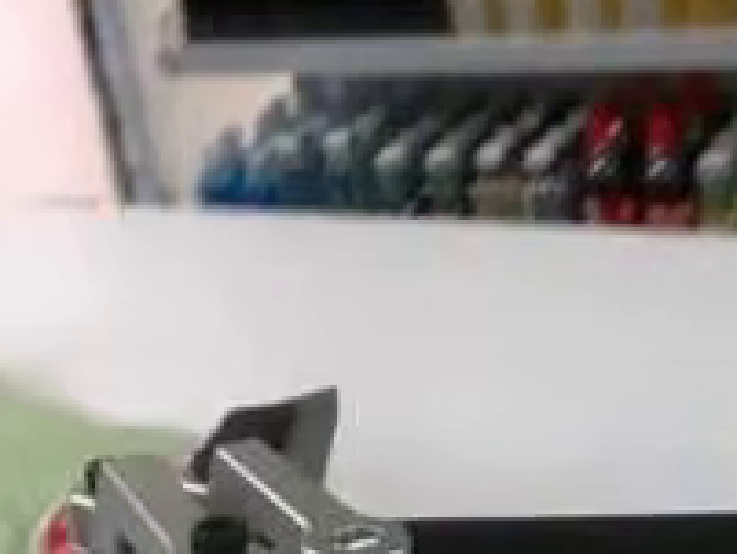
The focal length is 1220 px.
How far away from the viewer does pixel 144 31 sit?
2.479 meters

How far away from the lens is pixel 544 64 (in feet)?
4.515

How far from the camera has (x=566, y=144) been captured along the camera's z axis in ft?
4.842

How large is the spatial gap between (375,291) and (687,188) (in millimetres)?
815

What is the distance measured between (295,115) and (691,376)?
1345mm

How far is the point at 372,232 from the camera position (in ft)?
2.339

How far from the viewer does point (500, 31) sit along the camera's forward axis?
1422mm

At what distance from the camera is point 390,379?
0.554 meters

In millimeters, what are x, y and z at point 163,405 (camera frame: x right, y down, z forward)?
(-90, 56, 578)

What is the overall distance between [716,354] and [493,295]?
13.2 centimetres

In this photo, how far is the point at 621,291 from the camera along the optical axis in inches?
23.00

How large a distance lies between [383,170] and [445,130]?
12.9 centimetres

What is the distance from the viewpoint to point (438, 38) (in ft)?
4.761

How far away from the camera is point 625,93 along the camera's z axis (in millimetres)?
1515

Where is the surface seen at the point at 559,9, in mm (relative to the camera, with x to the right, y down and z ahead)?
(222, -310, 1375)

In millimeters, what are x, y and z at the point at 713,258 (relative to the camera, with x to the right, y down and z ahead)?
(173, -9, 594)
